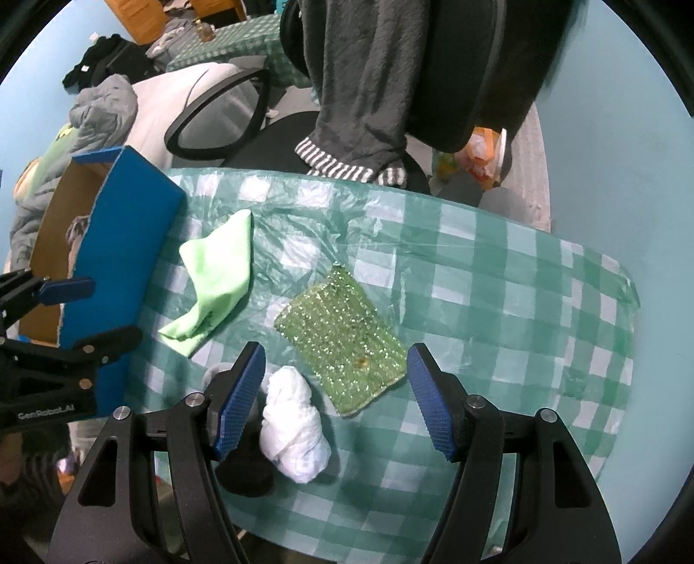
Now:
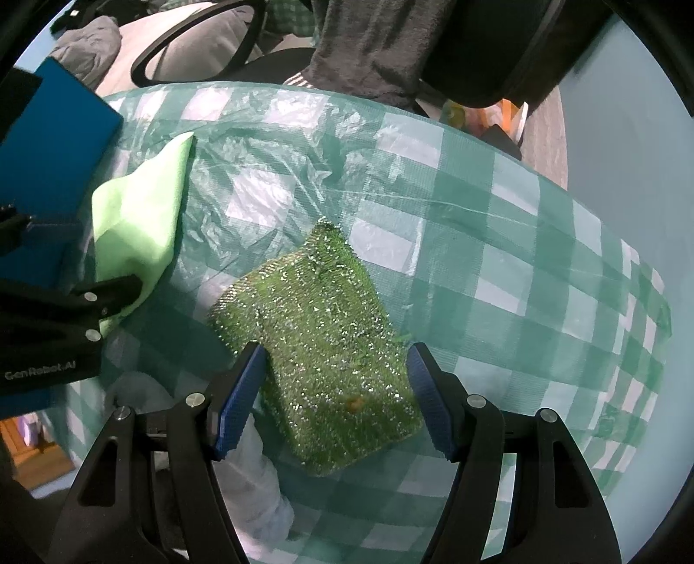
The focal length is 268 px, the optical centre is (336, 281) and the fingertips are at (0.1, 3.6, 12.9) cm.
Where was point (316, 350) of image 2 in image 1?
[339, 333]
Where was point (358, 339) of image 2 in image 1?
[360, 323]
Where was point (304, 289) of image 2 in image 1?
[329, 301]
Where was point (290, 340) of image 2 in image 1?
[324, 330]
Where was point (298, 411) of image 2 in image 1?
[331, 371]
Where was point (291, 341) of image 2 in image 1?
[324, 330]
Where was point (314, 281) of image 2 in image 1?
[334, 296]
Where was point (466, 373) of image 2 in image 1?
[434, 345]
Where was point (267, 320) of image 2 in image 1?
[310, 320]
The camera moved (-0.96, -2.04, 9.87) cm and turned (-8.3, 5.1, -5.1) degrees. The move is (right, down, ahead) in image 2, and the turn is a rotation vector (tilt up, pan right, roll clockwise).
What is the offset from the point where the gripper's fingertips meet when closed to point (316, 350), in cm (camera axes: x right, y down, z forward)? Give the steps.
In image 1: (339, 333)
Lens distortion: small
Corrected for the turn = (339, 333) rotated by (8.3, -5.1, 5.1) degrees = (312, 293)
Disparity in y = 293 - 350 = -57 px
Pixels from centre = 293 - 281 = 12 px
Depth = (focal length × move down - pixels from centre × move ahead) / disparity = (268 × (-2.04) - 12 × 9.87) / (-57) = (-546.72 - 118.44) / (-57) = -665.16 / (-57) = 11.7 cm
Right of the camera = (x - centre x) × depth / focal length = (316 - 336) × 11.7 / 268 = -0.9 cm
Down from the camera = (y - centre y) × depth / focal length = (350 - 281) × 11.7 / 268 = 3.0 cm
From the fingertips = (right, down, depth) - fingertips = (-0.9, 3.0, 11.7) - (0.1, 3.6, 12.9) = (-1.0, -0.6, -1.2) cm
Would the fingertips close on that exact spot? yes
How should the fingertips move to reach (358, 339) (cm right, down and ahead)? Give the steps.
In image 1: (360, 323)
Lens distortion: small
Corrected for the turn = (360, 323) rotated by (8.3, -5.1, 5.1) degrees = (334, 285)
Disparity in y = 285 - 339 = -54 px
Pixels from centre = 285 - 281 = 4 px
Depth = (focal length × move down - pixels from centre × move ahead) / disparity = (268 × (-2.04) - 4 × 9.87) / (-54) = (-546.72 - 39.48) / (-54) = -586.2 / (-54) = 10.9 cm
Right of the camera = (x - centre x) × depth / focal length = (358 - 336) × 10.9 / 268 = 0.9 cm
Down from the camera = (y - centre y) × depth / focal length = (339 - 281) × 10.9 / 268 = 2.4 cm
From the fingertips = (right, down, depth) - fingertips = (0.9, 2.4, 10.9) - (0.1, 3.6, 12.9) = (0.8, -1.2, -2.0) cm
Would the fingertips close on that exact spot? maybe
